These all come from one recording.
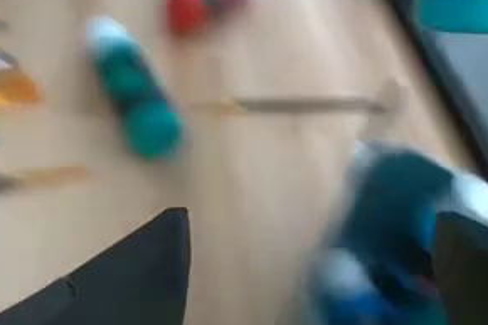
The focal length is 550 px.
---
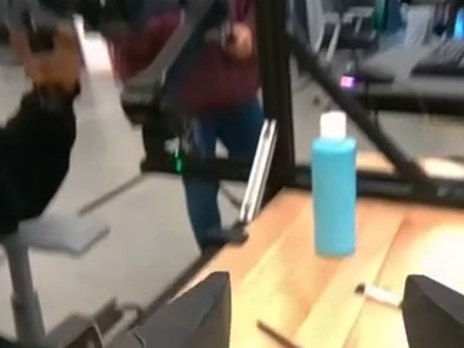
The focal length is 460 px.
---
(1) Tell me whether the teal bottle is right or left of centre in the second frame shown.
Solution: Right.
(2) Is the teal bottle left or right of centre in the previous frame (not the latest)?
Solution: Left.
